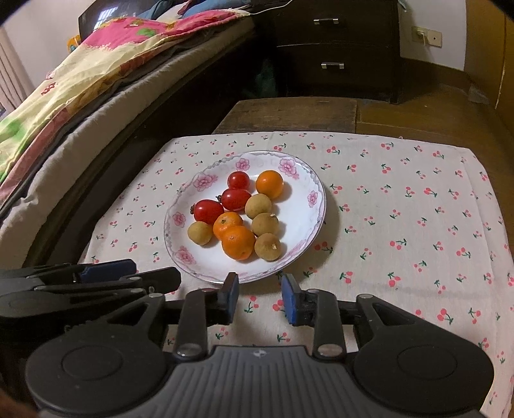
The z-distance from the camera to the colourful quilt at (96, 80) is 309 millimeters.
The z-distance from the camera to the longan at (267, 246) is 223 millimeters.
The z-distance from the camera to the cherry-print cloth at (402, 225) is 227 millimeters.
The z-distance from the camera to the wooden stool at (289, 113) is 432 millimeters.
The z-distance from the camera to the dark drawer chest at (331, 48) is 715 millimeters.
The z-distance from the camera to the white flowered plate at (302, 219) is 253 millimeters.
